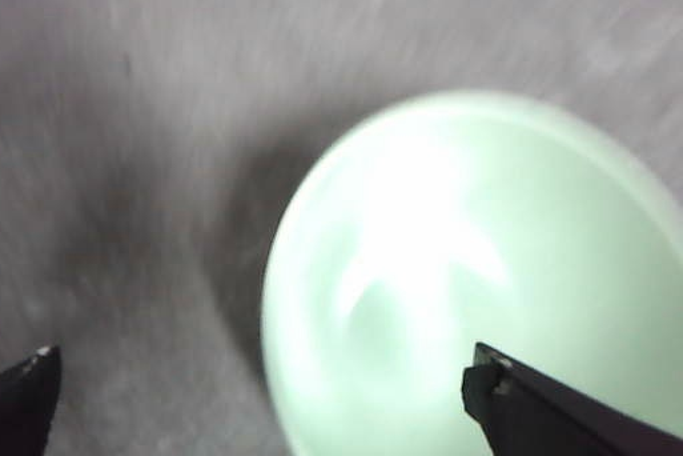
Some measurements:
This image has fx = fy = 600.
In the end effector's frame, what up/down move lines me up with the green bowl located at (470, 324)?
Down 4.1cm.

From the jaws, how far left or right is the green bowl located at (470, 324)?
Right 8.0cm.

